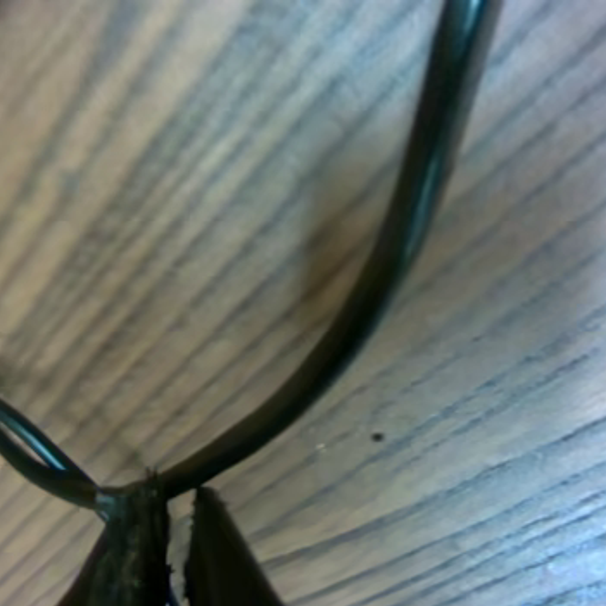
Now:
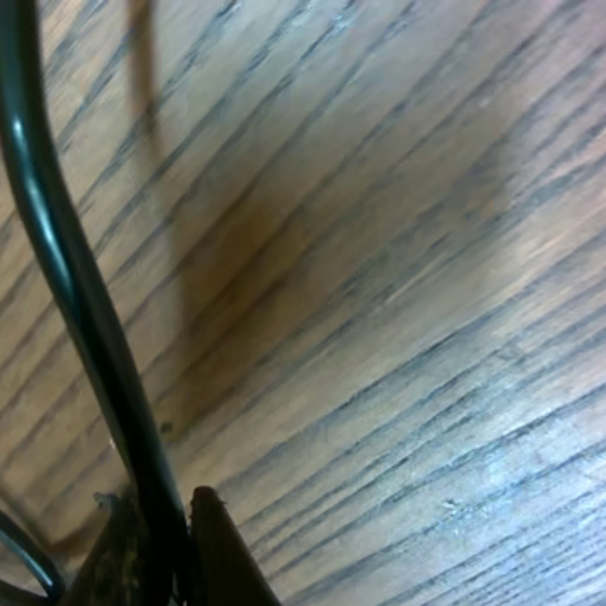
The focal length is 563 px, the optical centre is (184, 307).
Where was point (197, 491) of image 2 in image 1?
on the gripper
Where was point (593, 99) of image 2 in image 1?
out of view
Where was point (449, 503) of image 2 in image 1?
out of view
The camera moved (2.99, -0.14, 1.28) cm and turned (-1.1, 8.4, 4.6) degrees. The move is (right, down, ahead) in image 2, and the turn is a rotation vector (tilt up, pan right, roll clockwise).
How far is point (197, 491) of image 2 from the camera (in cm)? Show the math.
Same point in image 1: it moves with the camera, so can't triangulate
Estimated depth ≈ 8.9 cm
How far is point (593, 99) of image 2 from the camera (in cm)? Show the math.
Same point in image 1: out of view, so can't triangulate
Estimated depth ≈ 8.8 cm
